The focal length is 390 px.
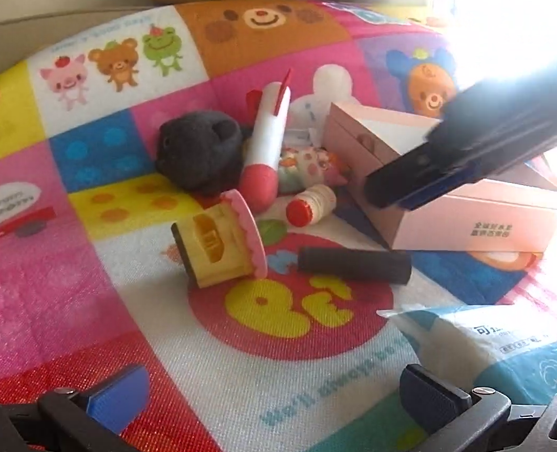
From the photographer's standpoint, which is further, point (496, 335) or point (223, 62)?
point (223, 62)

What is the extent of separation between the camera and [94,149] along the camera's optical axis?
380 mm

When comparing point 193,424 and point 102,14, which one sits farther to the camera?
point 102,14

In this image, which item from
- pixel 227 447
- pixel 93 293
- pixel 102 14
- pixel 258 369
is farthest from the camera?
pixel 102 14

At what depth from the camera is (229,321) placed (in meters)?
0.210

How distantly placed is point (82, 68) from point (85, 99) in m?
0.042

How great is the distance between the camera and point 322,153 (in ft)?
1.203

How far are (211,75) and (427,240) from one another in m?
0.303

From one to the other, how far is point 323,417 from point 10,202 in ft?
1.099

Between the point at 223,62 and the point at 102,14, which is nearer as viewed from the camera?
the point at 223,62

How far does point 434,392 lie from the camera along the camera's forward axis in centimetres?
10.5

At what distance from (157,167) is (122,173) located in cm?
6.3

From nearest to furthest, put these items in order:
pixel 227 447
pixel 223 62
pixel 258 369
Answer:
pixel 227 447 → pixel 258 369 → pixel 223 62

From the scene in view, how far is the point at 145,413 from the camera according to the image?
0.148 m

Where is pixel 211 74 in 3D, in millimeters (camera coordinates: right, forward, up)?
(-77, 433, 179)

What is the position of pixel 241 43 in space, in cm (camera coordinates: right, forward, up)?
(-4.3, 44.1, 22.3)

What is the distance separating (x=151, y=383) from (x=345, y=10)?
0.547 metres

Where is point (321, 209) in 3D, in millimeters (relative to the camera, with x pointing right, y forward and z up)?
(33, 308, 13)

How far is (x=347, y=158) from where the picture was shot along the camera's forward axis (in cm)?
38.2

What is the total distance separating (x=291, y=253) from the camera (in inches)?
10.96

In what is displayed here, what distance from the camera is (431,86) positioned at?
1.644ft

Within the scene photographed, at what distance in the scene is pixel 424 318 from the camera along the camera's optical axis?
6.99 inches

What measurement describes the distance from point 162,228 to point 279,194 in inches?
4.72
